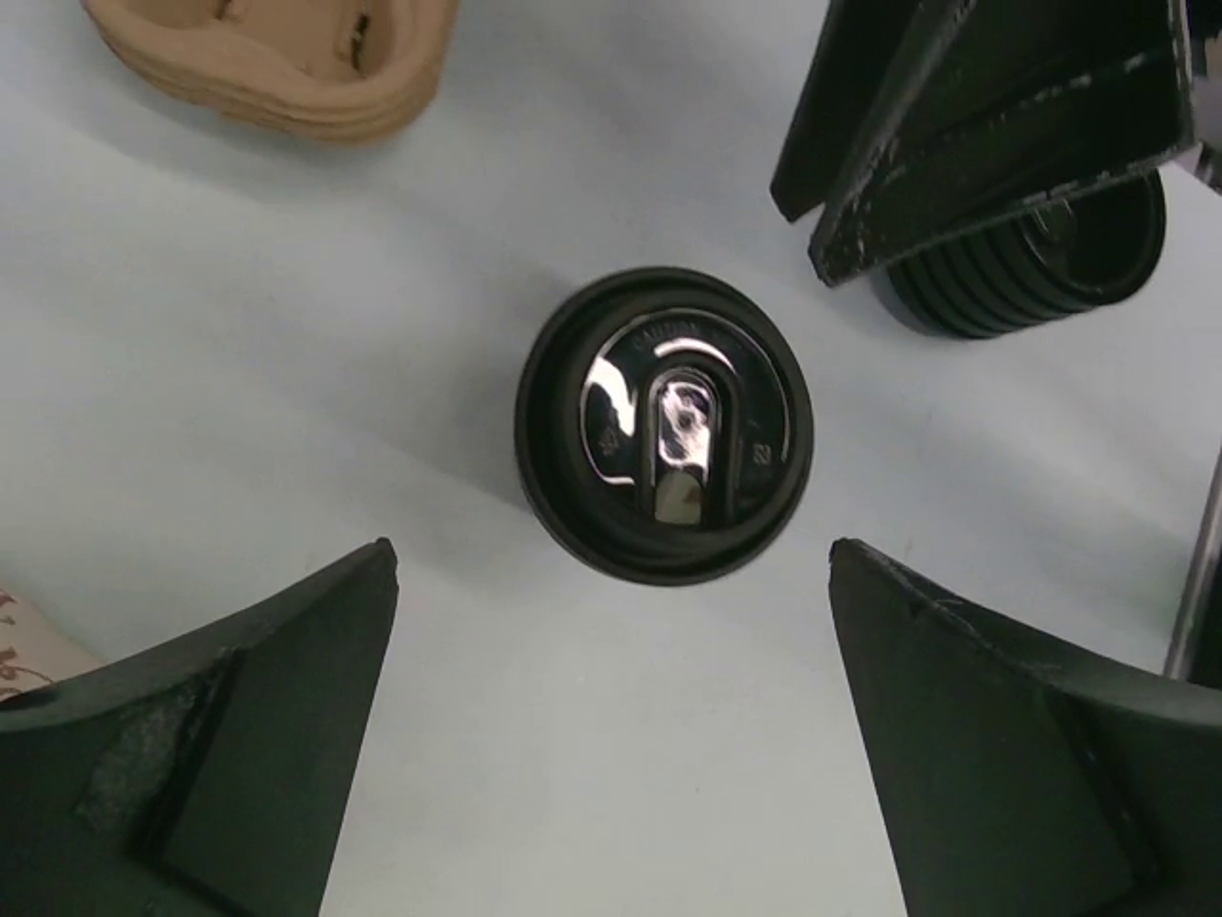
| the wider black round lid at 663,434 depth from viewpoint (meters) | 0.20 |
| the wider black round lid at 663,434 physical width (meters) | 0.08 |
